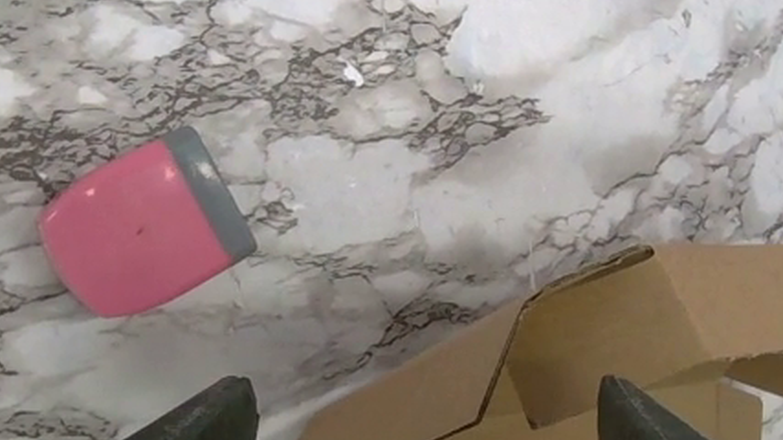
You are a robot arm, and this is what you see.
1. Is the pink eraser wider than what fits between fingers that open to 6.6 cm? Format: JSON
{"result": false}
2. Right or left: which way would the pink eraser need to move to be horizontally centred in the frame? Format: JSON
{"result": "right"}
